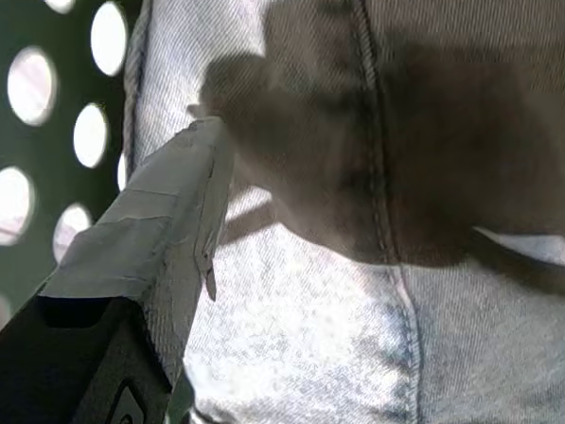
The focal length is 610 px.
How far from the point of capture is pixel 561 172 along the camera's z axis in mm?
125

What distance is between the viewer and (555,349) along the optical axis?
147 mm

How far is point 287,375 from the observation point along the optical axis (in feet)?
0.56

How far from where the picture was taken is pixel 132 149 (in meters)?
0.16

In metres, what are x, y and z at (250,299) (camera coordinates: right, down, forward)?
(-0.007, 0.022, 0.164)

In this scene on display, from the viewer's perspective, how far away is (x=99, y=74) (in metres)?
0.15

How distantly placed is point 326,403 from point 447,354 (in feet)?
0.12

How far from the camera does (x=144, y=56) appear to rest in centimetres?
14.8

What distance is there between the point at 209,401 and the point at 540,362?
0.310ft

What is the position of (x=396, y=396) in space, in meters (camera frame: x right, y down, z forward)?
(0.029, 0.046, 0.156)

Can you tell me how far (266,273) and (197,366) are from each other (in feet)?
0.14

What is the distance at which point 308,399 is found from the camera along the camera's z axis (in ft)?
0.56

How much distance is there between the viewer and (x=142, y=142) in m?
0.16

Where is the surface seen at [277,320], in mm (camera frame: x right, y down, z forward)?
(0, 28, 165)

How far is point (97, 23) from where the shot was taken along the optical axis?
0.476ft

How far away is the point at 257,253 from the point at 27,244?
47mm
